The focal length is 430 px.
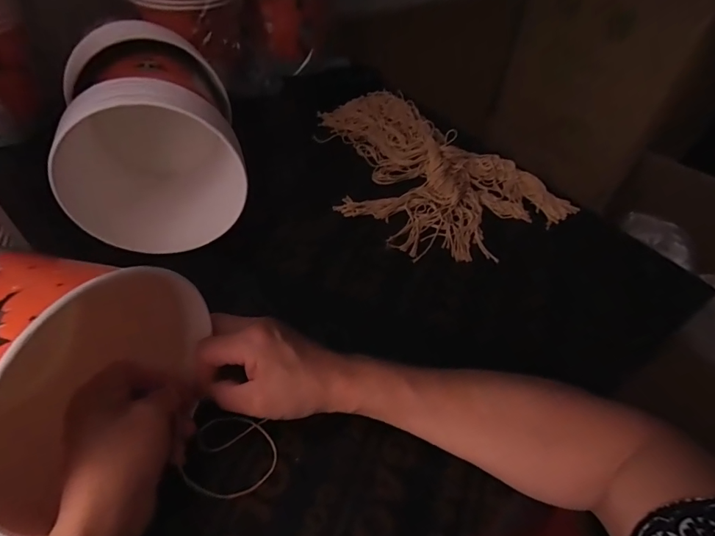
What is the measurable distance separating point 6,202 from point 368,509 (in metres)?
0.615

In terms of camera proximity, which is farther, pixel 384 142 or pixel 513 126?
pixel 513 126

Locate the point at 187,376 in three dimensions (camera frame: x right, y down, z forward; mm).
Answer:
(-134, 85, 338)

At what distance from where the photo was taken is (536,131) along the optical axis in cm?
133.1

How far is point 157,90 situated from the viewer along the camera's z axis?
0.388 metres

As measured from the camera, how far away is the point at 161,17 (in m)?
0.598

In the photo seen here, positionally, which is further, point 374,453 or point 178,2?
point 178,2

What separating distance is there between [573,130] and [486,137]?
0.363 metres

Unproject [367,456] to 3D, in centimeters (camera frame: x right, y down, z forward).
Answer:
(0.8, 14.6, 33.3)

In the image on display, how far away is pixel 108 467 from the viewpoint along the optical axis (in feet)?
0.790

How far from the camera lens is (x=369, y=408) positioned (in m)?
0.320

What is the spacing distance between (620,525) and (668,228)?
0.491 meters

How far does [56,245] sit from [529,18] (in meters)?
1.307

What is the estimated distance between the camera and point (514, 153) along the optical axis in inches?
58.58

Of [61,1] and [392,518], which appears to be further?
[61,1]

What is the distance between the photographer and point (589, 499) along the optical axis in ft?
0.922

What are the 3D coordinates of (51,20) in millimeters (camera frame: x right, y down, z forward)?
(-409, -330, 574)

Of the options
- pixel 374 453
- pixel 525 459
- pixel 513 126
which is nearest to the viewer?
pixel 525 459

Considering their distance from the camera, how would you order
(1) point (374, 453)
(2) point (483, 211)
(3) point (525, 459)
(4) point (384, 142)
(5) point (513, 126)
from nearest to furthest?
(3) point (525, 459) < (1) point (374, 453) < (2) point (483, 211) < (4) point (384, 142) < (5) point (513, 126)

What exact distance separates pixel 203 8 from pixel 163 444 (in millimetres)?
569

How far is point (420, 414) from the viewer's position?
31.4 cm

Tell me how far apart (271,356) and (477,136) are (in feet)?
4.726

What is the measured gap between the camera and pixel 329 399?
31.3cm
